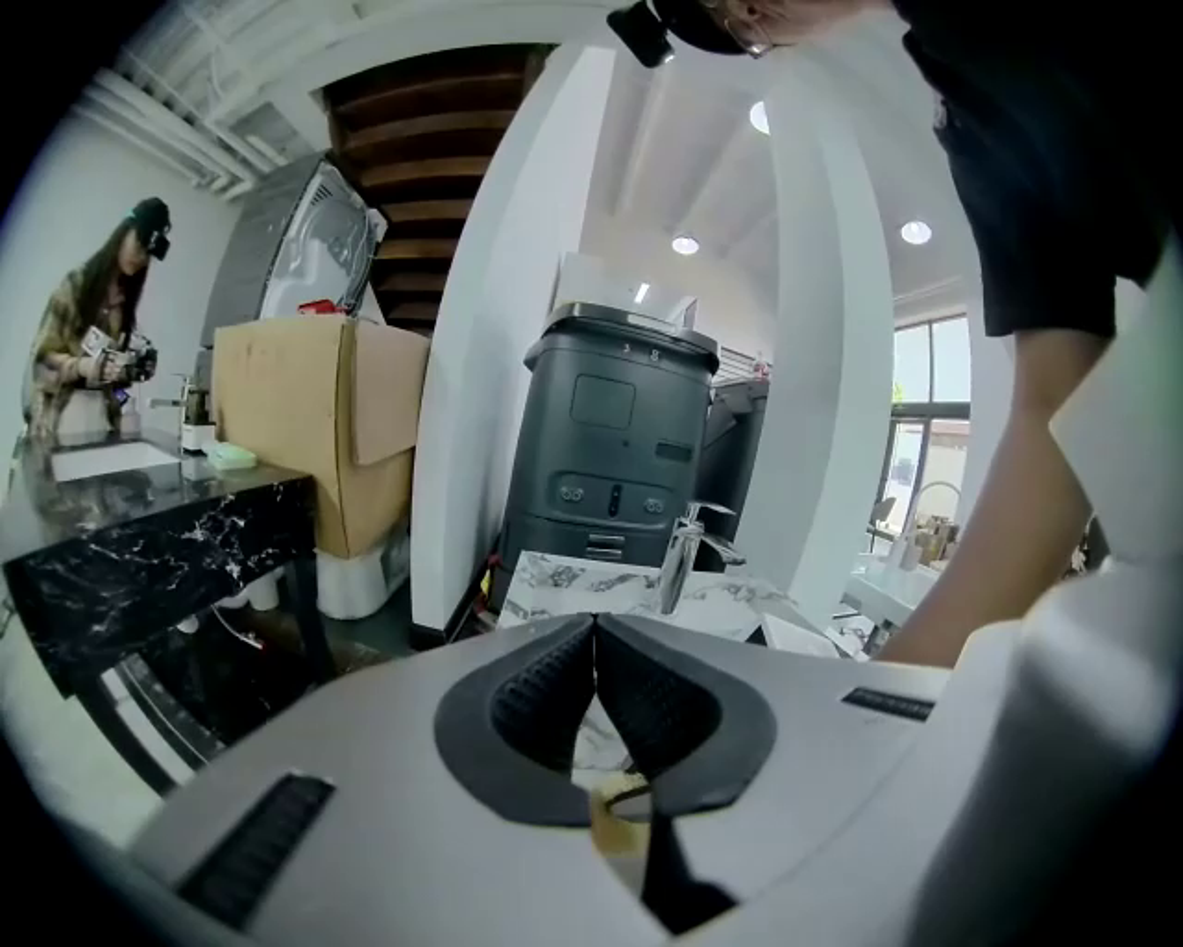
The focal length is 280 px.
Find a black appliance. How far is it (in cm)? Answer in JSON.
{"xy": [610, 442], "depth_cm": 71.6}
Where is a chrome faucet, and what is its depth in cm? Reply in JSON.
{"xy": [679, 555], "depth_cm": 37.0}
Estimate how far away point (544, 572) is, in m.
0.41
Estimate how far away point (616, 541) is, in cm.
75.5
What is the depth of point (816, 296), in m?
0.48
